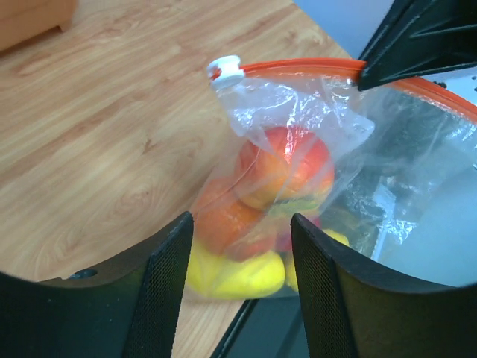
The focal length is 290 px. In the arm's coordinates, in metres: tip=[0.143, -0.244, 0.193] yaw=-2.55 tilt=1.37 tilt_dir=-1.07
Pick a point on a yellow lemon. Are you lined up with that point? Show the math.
Yellow lemon: at (219, 277)
Going straight down, the gripper lands at: (172, 278)
Offset right in the image ≈ 0.030 m
Offset up in the image ≈ -0.008 m
Image right, in the arm's axes = (cos(yaw), sin(yaw)) = (cos(-2.55), sin(-2.55)) = (-0.830, -0.558)
Image up, in the arm's axes = (-sin(yaw), cos(yaw)) = (0.558, -0.830)
Move = offset right × image right + offset up × image up = 0.030 × (-0.830, -0.558) + (-0.008) × (0.558, -0.830) = (-0.029, -0.010) m
Target = tip + move = (0.143, -0.244) + (-0.029, -0.010) = (0.114, -0.254) m
Distance to move = √((-0.029)² + (-0.010)²) = 0.031 m
Lined up (within 0.02 m)? 0.031 ≥ 0.02, so no
